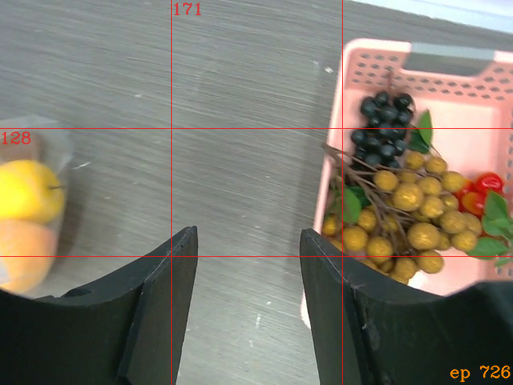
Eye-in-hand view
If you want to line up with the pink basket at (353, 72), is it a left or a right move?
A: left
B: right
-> B: right
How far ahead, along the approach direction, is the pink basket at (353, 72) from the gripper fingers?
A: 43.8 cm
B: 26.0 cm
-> B: 26.0 cm
